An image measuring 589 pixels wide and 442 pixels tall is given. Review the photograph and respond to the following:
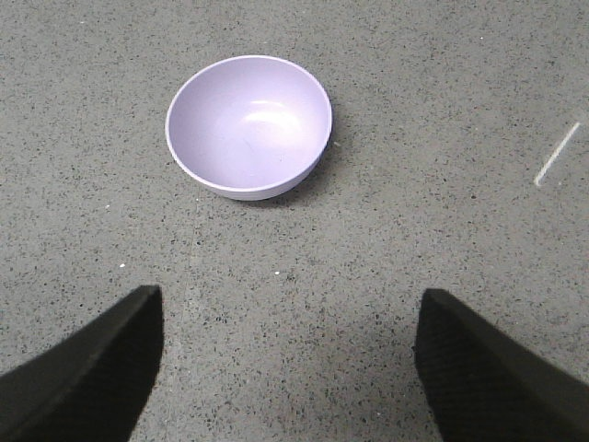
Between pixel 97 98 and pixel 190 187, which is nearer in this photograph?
pixel 190 187

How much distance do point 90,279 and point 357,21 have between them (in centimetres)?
36.6

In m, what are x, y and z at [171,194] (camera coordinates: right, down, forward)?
(-0.109, -0.010, 0.407)

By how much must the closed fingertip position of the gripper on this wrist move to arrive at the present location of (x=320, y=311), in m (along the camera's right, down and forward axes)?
(0.021, 0.051, 0.232)

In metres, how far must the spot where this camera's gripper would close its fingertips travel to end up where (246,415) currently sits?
0.24

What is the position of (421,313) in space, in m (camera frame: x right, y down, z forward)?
(0.033, 0.027, 0.116)

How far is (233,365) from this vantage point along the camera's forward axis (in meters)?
0.34

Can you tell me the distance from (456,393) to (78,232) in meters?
0.37

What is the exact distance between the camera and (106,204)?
407mm

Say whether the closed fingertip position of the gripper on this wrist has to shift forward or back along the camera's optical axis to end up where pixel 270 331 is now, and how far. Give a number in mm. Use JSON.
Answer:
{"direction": "forward", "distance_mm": 227}

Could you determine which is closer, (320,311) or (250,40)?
(320,311)

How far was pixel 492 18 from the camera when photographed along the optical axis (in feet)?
1.57

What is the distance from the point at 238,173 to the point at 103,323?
307 millimetres

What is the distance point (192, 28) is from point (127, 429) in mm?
476

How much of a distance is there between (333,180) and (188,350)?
0.18 m

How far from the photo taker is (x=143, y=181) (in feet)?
1.36

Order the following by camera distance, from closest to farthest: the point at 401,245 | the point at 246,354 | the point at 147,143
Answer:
the point at 246,354, the point at 401,245, the point at 147,143

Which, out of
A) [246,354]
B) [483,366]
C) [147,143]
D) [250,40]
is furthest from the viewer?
[250,40]

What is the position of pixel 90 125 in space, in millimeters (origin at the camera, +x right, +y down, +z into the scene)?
(-198, -79, 448)

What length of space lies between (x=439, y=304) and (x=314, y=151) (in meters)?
0.28

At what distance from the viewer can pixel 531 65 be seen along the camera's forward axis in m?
0.45

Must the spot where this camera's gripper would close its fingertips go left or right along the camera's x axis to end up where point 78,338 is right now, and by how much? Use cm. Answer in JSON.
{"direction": "left", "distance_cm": 4.1}

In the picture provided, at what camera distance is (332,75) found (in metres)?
0.46

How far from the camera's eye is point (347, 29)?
484 millimetres

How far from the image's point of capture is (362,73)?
1.496ft

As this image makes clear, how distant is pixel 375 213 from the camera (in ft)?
1.27

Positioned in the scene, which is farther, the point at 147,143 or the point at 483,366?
the point at 147,143
